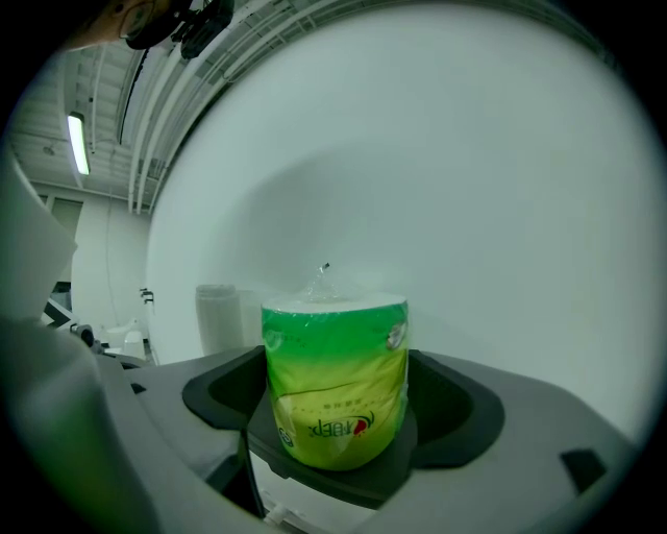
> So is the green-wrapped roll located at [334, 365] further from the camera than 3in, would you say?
No.
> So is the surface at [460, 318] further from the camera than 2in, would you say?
Yes.
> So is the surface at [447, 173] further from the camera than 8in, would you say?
No.
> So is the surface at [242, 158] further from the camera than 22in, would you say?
No.
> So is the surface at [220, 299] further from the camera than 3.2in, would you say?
Yes.
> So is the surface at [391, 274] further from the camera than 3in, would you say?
Yes.
